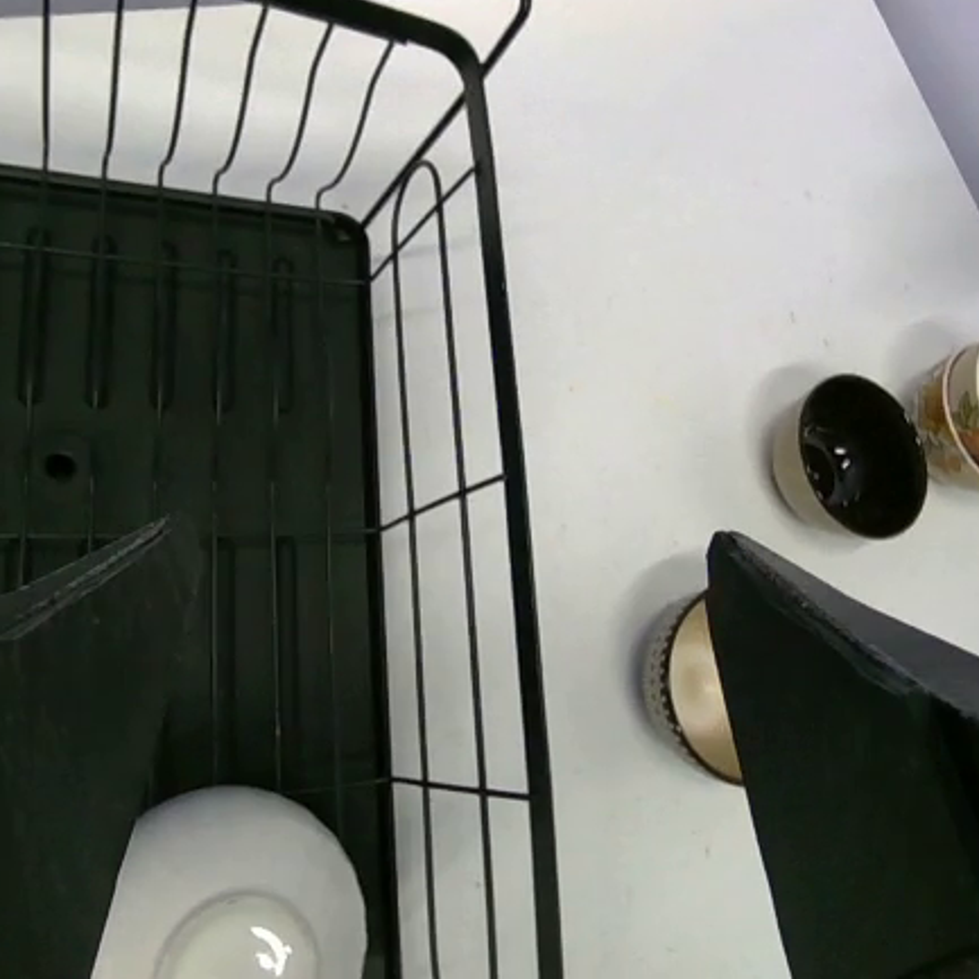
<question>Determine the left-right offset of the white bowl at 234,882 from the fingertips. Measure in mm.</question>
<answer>left by 83 mm</answer>
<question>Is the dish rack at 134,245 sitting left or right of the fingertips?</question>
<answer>left</answer>
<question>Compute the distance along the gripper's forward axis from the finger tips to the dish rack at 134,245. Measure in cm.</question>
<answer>roughly 28.2 cm</answer>
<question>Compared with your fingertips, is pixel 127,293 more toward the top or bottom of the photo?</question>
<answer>top</answer>
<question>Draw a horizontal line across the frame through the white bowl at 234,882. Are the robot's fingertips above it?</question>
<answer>yes</answer>
